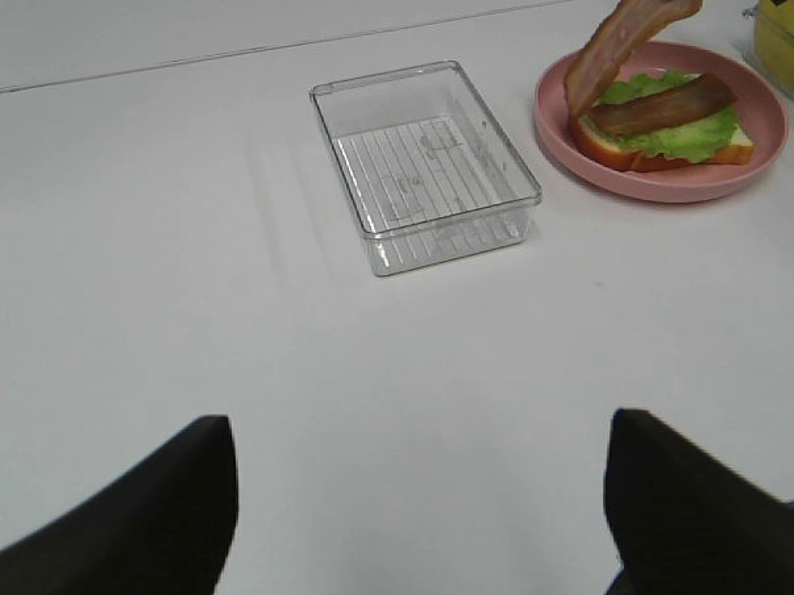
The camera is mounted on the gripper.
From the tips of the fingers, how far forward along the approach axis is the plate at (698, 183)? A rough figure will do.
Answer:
39 centimeters from the fingertips.
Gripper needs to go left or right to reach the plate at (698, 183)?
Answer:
Pretty sure it's right.
